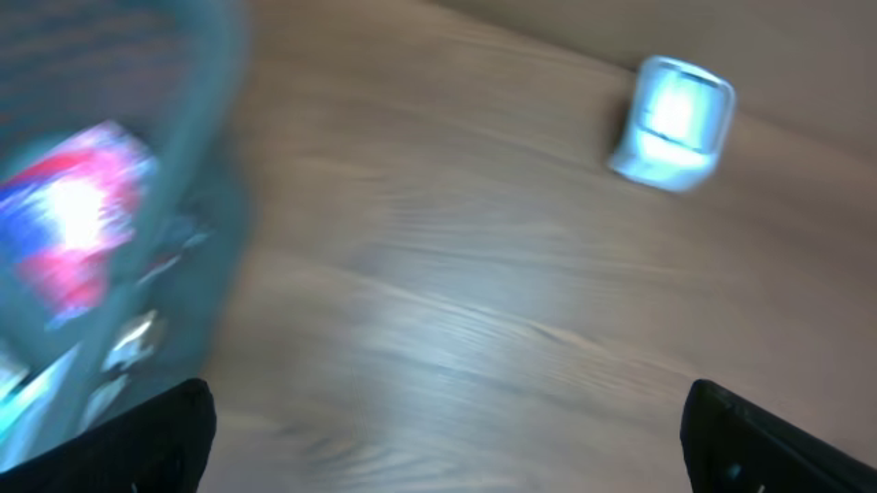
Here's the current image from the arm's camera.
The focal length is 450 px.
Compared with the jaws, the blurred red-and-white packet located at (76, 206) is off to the left.
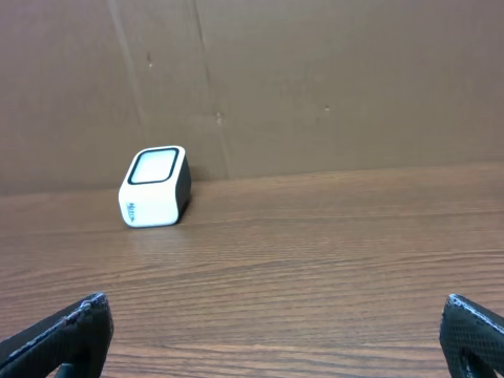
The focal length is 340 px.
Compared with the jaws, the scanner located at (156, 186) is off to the left.
